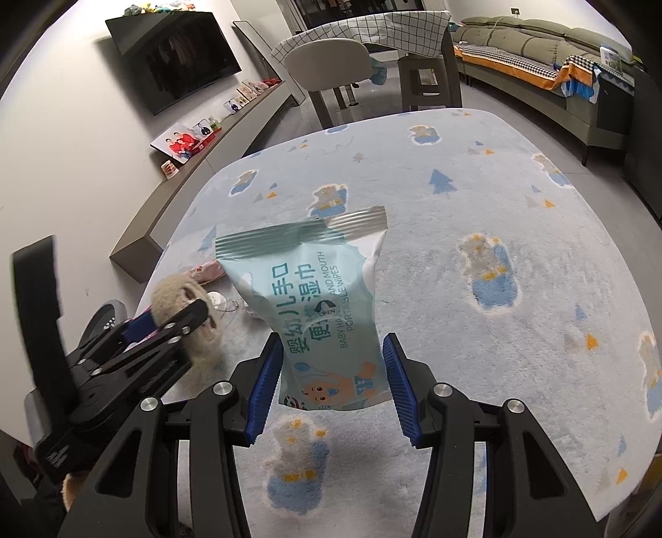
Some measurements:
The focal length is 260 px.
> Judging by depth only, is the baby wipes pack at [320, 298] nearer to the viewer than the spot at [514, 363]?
yes
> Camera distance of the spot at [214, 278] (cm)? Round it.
About 29 cm from the camera.
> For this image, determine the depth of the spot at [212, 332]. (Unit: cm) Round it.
19 cm.
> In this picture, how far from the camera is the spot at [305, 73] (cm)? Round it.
The depth is 78 cm.
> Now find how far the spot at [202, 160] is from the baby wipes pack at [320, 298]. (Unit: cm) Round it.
Close to 122 cm.
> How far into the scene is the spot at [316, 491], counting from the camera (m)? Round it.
The camera is 0.14 m from the spot at [316, 491].
